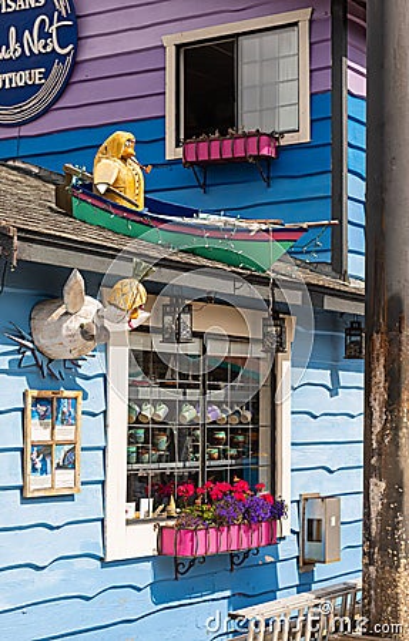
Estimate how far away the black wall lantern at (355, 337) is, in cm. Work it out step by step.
Edges: (354, 320), (354, 359)
Real span: about 28.9 cm
Span in pixels = 359 - 320 = 39 px
Focal length: about 1140 px
Distance = focal length * real span / span in pixels = 1140 * 28.9 / 39 = 844.8 cm
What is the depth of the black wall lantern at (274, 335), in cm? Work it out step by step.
Edges: (276, 313), (275, 352)
Real span: about 25.4 cm
Span in pixels = sqrt((276 - 275)^2 + (352 - 313)^2) = 39 px
Distance = focal length * real span / span in pixels = 1140 * 25.4 / 39 = 742.5 cm
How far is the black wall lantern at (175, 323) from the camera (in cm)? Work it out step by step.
Edges: (176, 303), (177, 343)
Real span: about 23.1 cm
Span in pixels = sqrt((177 - 176)^2 + (343 - 303)^2) = 40 px
Distance = focal length * real span / span in pixels = 1140 * 23.1 / 40 = 658.4 cm
